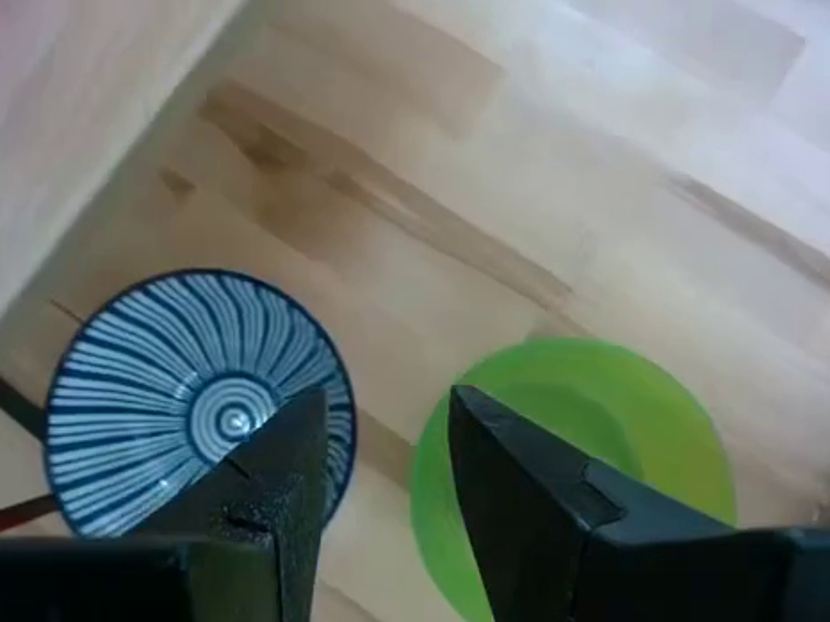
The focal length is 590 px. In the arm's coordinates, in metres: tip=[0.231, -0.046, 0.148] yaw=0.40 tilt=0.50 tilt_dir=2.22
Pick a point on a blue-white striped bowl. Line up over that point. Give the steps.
Blue-white striped bowl: pixel (202, 425)
Spot straight below the gripper: (418, 405)
Error right in the picture ≈ -0.097 m
Error up in the picture ≈ -0.009 m
Picture right, in the arm's axes = (cos(yaw), sin(yaw)) = (cos(0.40), sin(0.40)) = (0.921, 0.389)
Picture up, in the arm's axes = (-sin(yaw), cos(yaw)) = (-0.389, 0.921)
Move = error right × picture right + error up × picture up = -0.097 × (0.921, 0.389) + (-0.009) × (-0.389, 0.921) = (-0.086, -0.046) m
Target = tip + move = (0.231, -0.046) + (-0.086, -0.046) = (0.145, -0.092) m
Distance to move = √((-0.086)² + (-0.046)²) = 0.098 m
Already lined up (within 0.02 m)? 0.098 ≥ 0.02, so no
